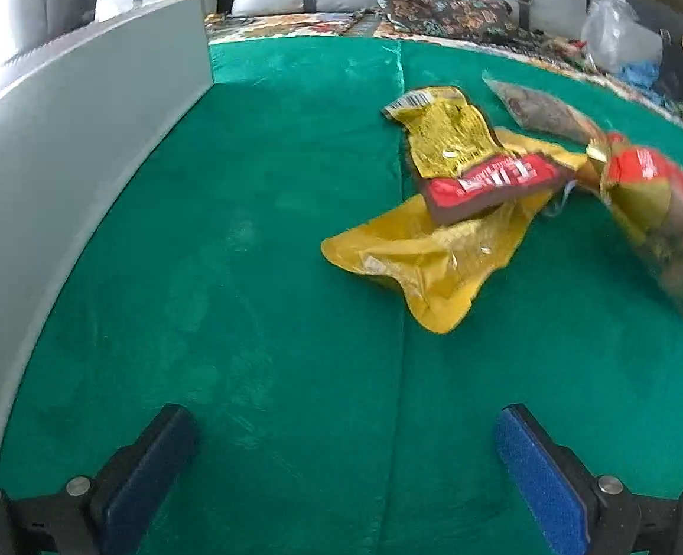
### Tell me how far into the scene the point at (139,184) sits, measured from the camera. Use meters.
Somewhere near 0.199 m.

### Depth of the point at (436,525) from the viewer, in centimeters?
Looks like 8.8 cm.

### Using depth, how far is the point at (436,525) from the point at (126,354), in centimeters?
It comes to 12.8 cm.

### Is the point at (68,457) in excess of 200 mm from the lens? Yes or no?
no

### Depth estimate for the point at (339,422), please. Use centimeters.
The camera is 11.1 cm from the point at (339,422).

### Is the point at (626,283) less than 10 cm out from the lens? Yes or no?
no

